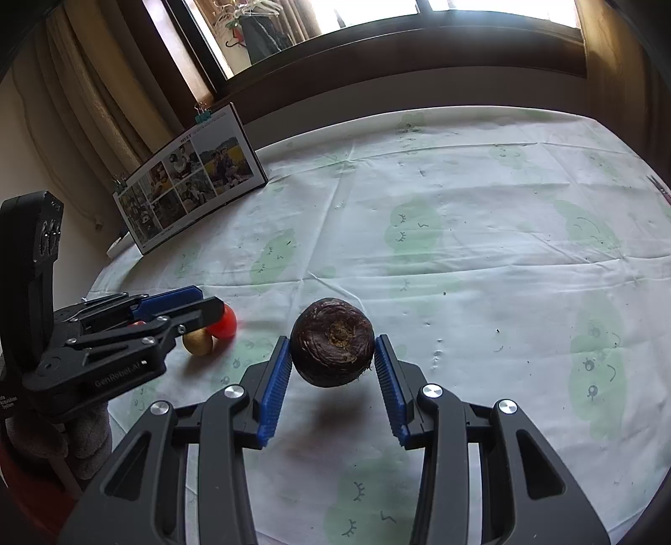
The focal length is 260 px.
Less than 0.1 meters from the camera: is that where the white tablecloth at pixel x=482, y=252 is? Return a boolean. false
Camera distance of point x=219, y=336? about 0.173 meters
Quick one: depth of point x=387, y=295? about 0.157 meters
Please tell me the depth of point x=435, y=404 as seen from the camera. about 0.069 meters
